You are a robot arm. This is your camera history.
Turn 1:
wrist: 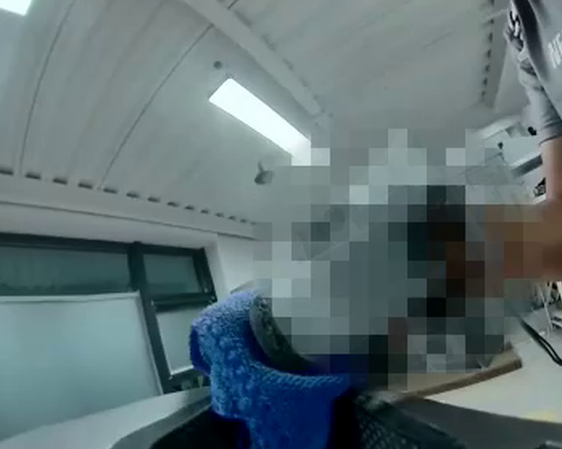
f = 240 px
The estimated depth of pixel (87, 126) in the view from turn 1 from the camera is 5.0 ft.
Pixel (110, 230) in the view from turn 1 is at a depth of 7.3 ft.
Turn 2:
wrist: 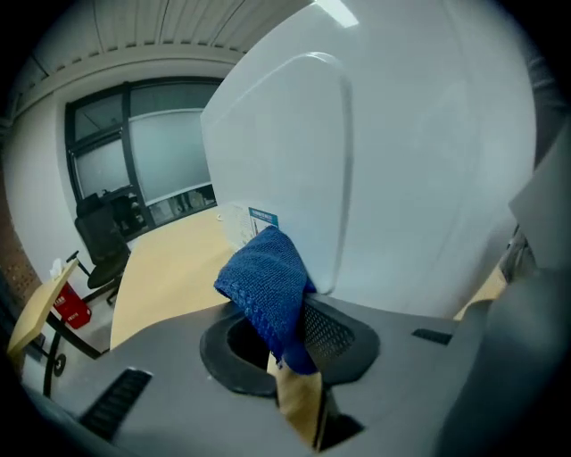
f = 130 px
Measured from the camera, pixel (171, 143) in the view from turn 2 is 4.7 ft away.
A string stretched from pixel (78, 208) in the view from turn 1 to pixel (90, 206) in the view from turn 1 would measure 0.4 ft.
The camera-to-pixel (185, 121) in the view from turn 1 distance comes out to 6.2 ft.
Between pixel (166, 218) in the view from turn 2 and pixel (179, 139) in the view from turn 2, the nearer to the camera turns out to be pixel (179, 139) in the view from turn 2.
